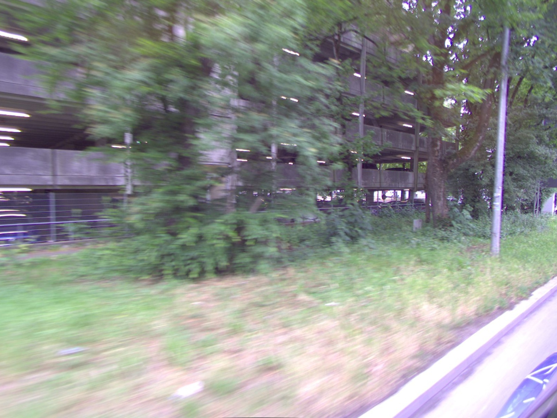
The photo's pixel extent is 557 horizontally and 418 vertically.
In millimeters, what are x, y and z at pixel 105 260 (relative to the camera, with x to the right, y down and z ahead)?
(-4514, 1277, 8795)

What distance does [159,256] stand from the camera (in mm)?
6062

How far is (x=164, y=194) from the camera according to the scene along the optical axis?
5893mm

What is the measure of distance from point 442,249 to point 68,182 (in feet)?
39.8

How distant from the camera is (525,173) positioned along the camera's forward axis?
14221 mm

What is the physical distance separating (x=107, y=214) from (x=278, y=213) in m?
3.49

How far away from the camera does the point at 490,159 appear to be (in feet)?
45.1

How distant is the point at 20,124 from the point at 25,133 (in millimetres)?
4148

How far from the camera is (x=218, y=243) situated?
5395 millimetres

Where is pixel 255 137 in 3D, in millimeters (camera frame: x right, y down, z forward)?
(-381, -1095, 5448)

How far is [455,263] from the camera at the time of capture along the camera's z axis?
7318mm

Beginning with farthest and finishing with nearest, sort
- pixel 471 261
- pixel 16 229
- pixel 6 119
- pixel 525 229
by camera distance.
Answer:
pixel 6 119 > pixel 525 229 > pixel 16 229 > pixel 471 261

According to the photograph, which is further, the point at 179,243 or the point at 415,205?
the point at 415,205

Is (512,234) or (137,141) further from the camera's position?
(512,234)

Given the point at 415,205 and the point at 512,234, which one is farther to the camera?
the point at 415,205

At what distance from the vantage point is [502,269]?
6698 millimetres

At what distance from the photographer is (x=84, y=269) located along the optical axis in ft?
27.0

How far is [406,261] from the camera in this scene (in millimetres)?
7161

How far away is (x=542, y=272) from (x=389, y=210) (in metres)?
18.1

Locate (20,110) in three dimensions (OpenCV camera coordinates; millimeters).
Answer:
(-10493, -3840, 13484)

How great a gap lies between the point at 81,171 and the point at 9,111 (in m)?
4.11

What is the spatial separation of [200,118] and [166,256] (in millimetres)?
2516

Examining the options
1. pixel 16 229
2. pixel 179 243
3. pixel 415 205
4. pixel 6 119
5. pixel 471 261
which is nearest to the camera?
pixel 179 243
